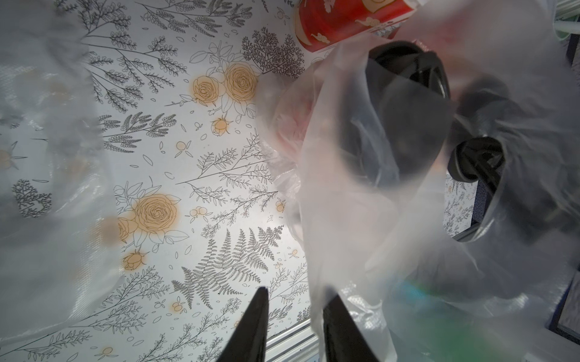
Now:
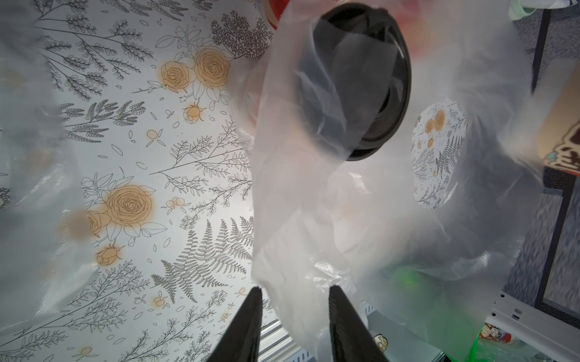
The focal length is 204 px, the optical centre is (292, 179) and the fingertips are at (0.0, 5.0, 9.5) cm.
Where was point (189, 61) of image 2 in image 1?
[219, 75]
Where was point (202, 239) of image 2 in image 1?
[221, 247]
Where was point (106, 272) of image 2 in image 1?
[130, 276]
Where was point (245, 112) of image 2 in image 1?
[274, 130]
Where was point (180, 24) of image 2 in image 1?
[213, 40]
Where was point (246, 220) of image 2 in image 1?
[263, 230]
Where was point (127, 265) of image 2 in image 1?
[149, 271]
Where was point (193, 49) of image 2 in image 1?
[224, 64]
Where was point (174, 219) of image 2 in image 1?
[196, 228]
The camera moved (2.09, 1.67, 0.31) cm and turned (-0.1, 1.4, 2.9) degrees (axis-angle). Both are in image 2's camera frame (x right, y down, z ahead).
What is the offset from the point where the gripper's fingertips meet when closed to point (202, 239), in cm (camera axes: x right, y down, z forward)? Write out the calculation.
Same point in image 1: (221, 247)
Lens distortion: small
Corrected for the turn = (221, 247) rotated by (0.1, -1.4, -2.9) degrees = (219, 251)
Disparity in x = 219 − 202 = 17 px
Pixels from centre = 219 − 292 = -73 px
Depth = (focal length × move right − pixels from centre × move ahead) ÷ disparity = (204 × 2.09 − (-73) × 0.31) ÷ 17 = (426.36 − (-22.63)) ÷ 17 = 448.99 ÷ 17 = 26.4 cm
Right of the camera ≈ -11.7 cm
Down from the camera ≈ 7.2 cm
Offset = (right, down, depth) − fingertips = (-11.7, 7.2, 26.4) − (0.0, 5.0, 9.5) = (-11.7, 2.2, 16.9) cm
Is that point where the fingertips would close? no
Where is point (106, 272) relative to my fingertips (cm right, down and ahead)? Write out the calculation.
Same point in image 1: (130, 276)
Lens distortion: small
Corrected for the turn = (130, 276) rotated by (0.1, -1.4, -2.9) degrees = (127, 286)
Disparity in x = 127 − 106 = 21 px
Pixels from centre = 127 − 292 = -165 px
Depth = (focal length × move right − pixels from centre × move ahead) ÷ disparity = (204 × 2.09 − (-165) × 0.31) ÷ 21 = (426.36 − (-51.15)) ÷ 21 = 477.51 ÷ 21 = 22.7 cm
Right of the camera ≈ -20.8 cm
Down from the camera ≈ 9.6 cm
Offset = (right, down, depth) − fingertips = (-20.8, 9.6, 22.7) − (0.0, 5.0, 9.5) = (-20.8, 4.6, 13.2) cm
Is that point where the fingertips would close? no
